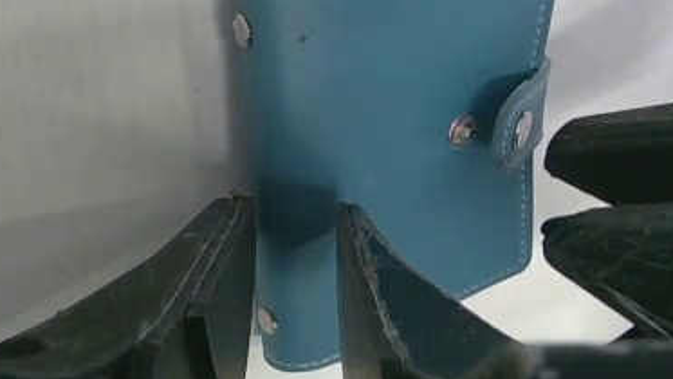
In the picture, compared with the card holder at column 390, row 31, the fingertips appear lower.
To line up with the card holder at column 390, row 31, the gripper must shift right.
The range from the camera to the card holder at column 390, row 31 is 14.5 cm.
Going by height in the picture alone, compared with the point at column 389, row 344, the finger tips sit higher.
